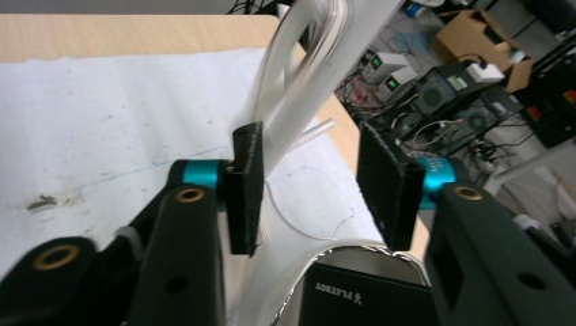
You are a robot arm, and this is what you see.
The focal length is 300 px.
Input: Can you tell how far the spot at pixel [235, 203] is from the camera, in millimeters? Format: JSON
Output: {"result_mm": 84}
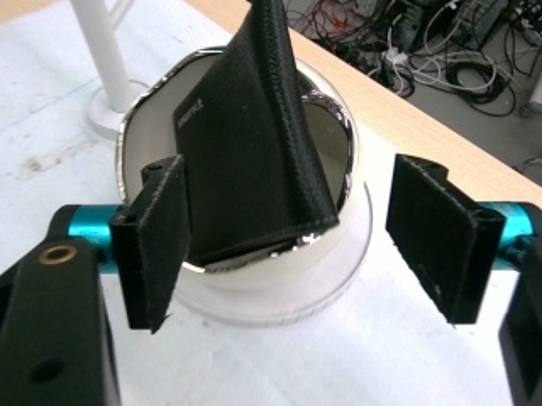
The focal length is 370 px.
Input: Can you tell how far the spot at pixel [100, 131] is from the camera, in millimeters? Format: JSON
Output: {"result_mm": 295}
